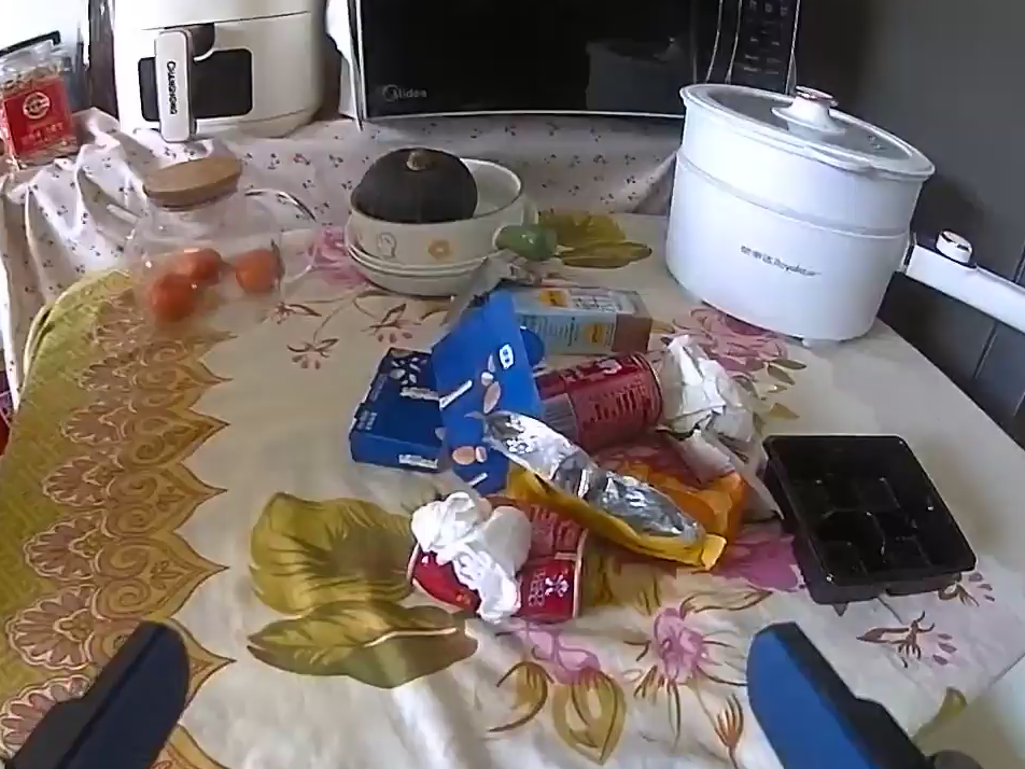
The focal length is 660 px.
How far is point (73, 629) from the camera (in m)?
0.300
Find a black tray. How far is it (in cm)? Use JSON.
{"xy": [868, 516], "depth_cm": 33.2}
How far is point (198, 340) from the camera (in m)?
0.500
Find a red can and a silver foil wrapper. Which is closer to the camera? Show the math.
Red can: pixel (599, 404), depth ~ 37.9 cm
Silver foil wrapper: pixel (521, 438), depth ~ 31.3 cm
Compare the depths: 31.3 < 37.9
Answer: silver foil wrapper
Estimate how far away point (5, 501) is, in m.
0.364
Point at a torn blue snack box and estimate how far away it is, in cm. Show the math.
Position in the image: (395, 429)
Opposite edges: (363, 402), (439, 414)
Size in pixels = sqrt((439 - 363)**2 + (414 - 402)**2) = 77 px
Physical size ~ 4.8 cm
Distance from the camera = focal length * physical size / size in pixels = 660 * 4.8 / 77 = 41.1 cm
